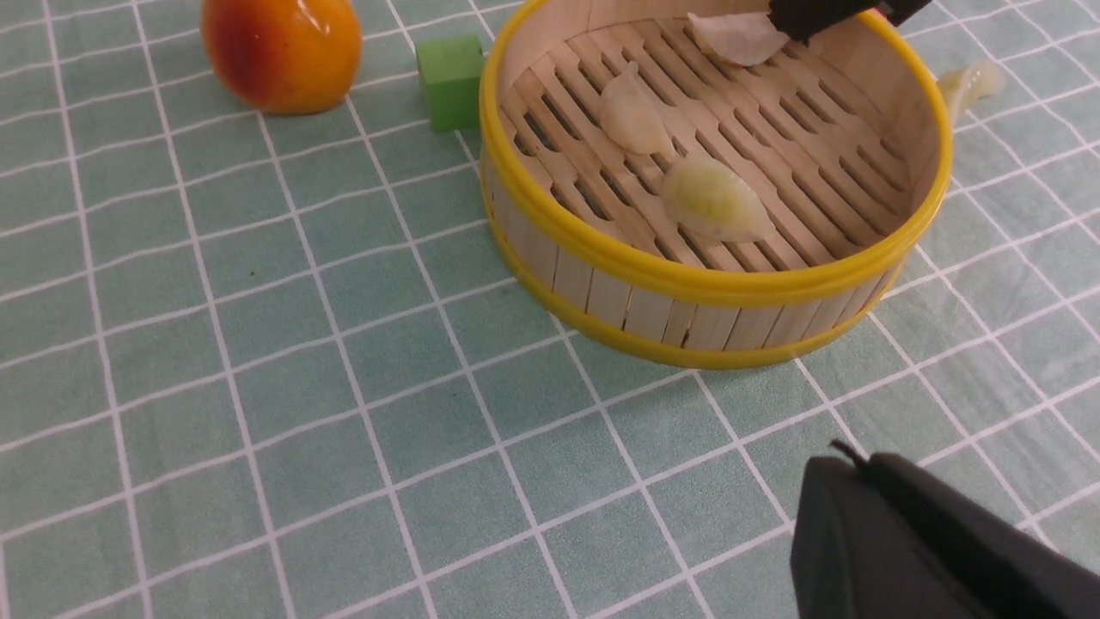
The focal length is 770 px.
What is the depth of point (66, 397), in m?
0.335
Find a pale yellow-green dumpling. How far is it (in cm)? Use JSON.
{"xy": [711, 203], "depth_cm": 35.7}
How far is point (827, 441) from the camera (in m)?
0.343
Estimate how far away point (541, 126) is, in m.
0.408
